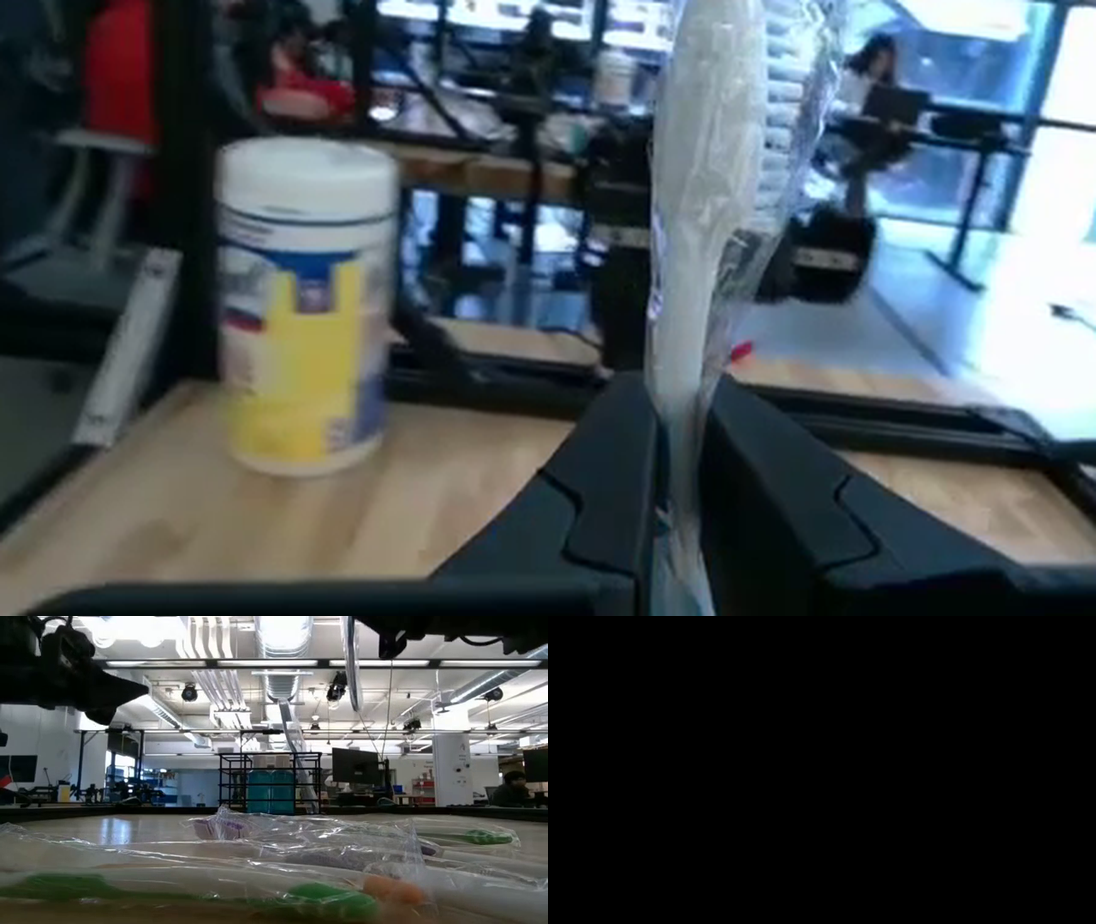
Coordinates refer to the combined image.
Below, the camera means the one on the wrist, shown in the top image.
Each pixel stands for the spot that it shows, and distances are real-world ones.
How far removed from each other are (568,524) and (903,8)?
4.786 metres

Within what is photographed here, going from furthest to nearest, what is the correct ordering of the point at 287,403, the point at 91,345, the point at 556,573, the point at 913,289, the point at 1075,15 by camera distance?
the point at 1075,15 > the point at 913,289 > the point at 91,345 > the point at 287,403 > the point at 556,573

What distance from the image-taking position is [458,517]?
1.754 ft

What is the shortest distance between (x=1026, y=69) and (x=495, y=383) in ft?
15.170

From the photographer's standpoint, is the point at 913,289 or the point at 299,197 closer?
the point at 299,197

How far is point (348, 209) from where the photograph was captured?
1.639 feet

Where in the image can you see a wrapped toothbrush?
(717, 140)

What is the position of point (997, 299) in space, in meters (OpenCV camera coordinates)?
(2.098, -0.038, 3.554)

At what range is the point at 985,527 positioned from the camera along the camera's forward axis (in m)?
0.573

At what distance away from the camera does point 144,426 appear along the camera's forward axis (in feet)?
1.956

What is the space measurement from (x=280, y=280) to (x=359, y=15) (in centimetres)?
151.7

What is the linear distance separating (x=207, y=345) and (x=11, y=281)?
21.6cm

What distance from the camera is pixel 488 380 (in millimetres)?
671

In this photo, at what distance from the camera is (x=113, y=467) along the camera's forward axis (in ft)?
1.797

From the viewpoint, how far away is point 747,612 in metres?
0.080

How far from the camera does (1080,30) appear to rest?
4055 mm

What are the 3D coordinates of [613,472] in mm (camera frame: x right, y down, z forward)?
(6, 16, 76)

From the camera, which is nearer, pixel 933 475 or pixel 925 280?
pixel 933 475
